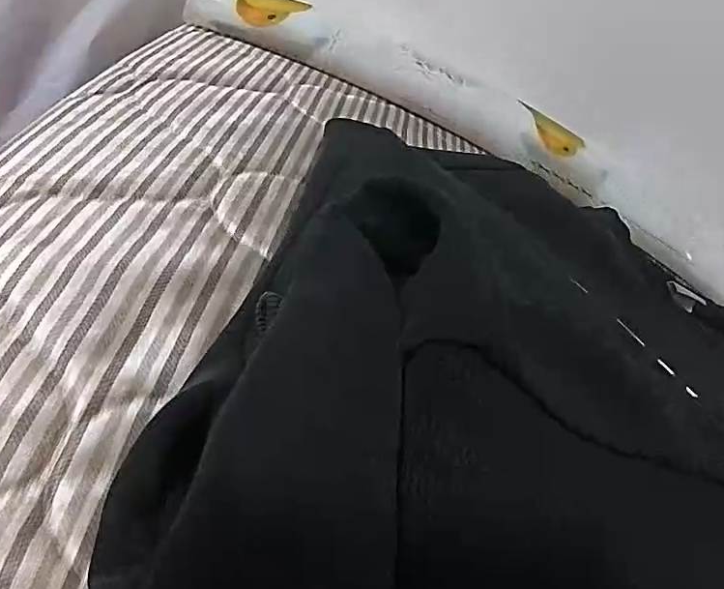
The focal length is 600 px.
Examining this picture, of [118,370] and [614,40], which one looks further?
[614,40]

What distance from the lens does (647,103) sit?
455mm

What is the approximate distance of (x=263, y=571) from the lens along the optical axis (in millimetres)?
84

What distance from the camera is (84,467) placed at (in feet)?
0.43

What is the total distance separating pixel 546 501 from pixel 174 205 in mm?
179

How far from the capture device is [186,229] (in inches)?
8.84

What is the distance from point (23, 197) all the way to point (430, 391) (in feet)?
0.56

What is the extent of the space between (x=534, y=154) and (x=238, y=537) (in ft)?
1.34

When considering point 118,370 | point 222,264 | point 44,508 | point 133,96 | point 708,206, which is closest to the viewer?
point 44,508

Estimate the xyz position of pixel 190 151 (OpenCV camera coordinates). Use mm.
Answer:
(-79, -72, 271)

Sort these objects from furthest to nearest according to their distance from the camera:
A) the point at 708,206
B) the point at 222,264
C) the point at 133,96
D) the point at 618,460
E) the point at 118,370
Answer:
the point at 708,206
the point at 133,96
the point at 222,264
the point at 618,460
the point at 118,370

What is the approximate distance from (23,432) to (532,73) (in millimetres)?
456

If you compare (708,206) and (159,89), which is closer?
(159,89)

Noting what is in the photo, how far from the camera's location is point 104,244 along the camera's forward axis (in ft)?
0.65

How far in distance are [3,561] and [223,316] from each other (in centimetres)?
10.9

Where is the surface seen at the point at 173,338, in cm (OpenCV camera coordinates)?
(-5.9, 1.2, 17.8)

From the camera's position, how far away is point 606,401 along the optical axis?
0.20m

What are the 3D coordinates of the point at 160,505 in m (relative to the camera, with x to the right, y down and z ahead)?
(-0.040, 0.041, 0.107)

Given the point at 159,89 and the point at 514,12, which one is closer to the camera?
the point at 159,89

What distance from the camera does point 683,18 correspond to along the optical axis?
0.41 m

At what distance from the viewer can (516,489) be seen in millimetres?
149

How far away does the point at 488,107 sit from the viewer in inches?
16.90

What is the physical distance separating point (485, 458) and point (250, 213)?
14.8 cm
